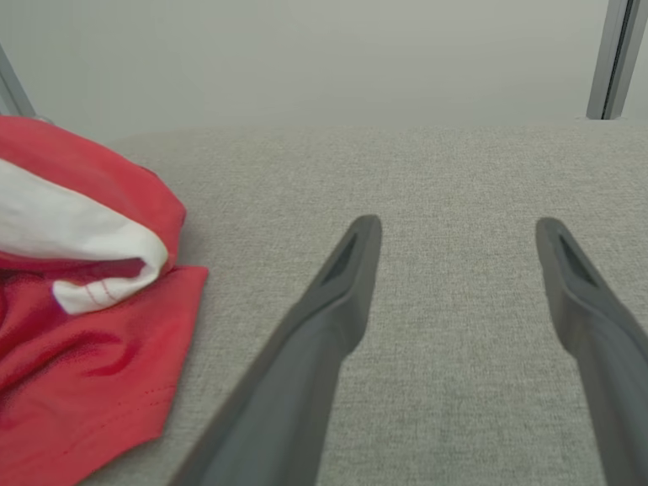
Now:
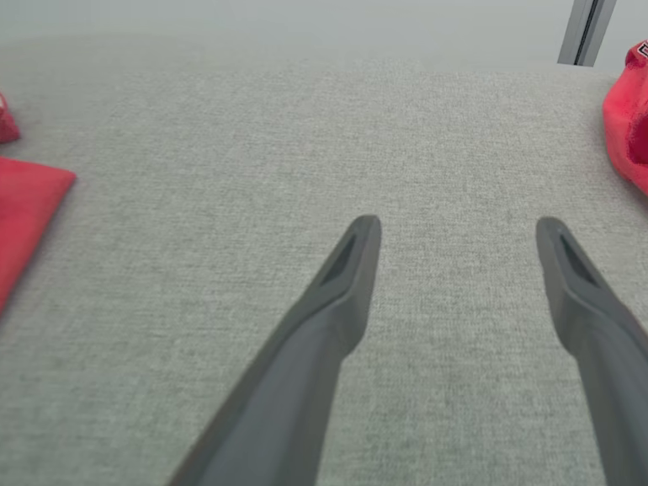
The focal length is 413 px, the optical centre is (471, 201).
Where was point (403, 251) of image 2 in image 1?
[498, 322]
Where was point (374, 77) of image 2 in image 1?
[436, 158]
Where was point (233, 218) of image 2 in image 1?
hidden
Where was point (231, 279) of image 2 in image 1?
[359, 357]
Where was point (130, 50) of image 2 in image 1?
[221, 149]
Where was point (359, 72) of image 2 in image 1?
[423, 154]
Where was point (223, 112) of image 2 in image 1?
[317, 203]
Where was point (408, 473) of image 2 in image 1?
out of view
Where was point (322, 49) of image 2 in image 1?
[386, 135]
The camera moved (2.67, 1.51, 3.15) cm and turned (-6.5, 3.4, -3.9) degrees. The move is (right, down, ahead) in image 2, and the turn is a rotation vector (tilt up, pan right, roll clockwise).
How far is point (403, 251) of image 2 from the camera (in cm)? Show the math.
Match in image 1: (498, 322)
Lens distortion: small
Without the rotation = (498, 322) rotated by (6.5, -3.4, 3.9) degrees = (467, 273)
Shift in x = 467 - 403 = 64 px
Pixels from centre = 467 - 471 = -4 px
Depth = (focal length × move right - pixels from centre × move ahead) / shift = (413 × 2.67 - (-4) × 3.15) / 64 = (1102.71 - (-12.6)) / 64 = 1115.31 / 64 = 17.4 cm
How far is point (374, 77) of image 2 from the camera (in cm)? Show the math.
Match in image 1: (436, 158)
Lens distortion: small
Without the rotation = (436, 158) rotated by (6.5, -3.4, 3.9) degrees = (415, 106)
Shift in x = 415 - 374 = 41 px
Pixels from centre = 415 - 471 = -56 px
Depth = (focal length × move right - pixels from centre × move ahead) / shift = (413 × 2.67 - (-56) × 3.15) / 41 = (1102.71 - (-176.4)) / 41 = 1279.11 / 41 = 31.2 cm
